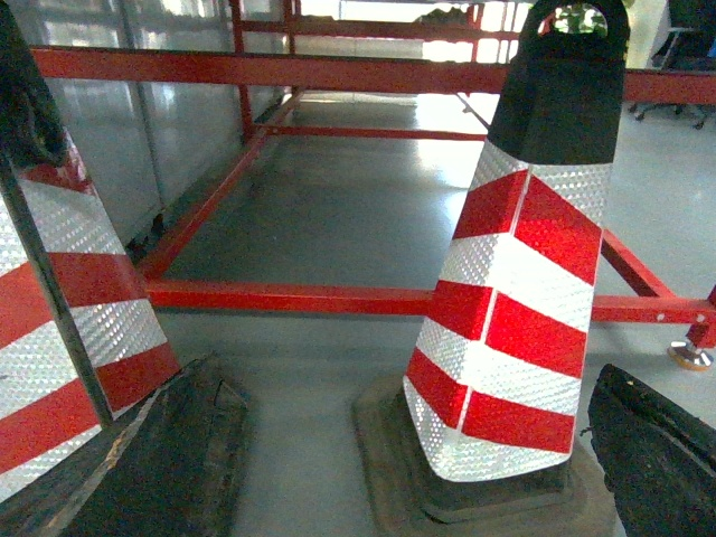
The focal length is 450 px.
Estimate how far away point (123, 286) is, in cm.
52.5
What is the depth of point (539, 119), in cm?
42.4
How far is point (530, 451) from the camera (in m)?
0.595
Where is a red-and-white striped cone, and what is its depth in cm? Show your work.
Position in the image: (493, 379)
Opposite edges: (457, 229), (598, 249)
Apparent size = √((598 - 457)² + (249 - 229)²) = 142 px
Physical size ≈ 16.0 cm
Distance = focal length · physical size / apparent size = 450 · 16.0 / 142 = 50.7 cm
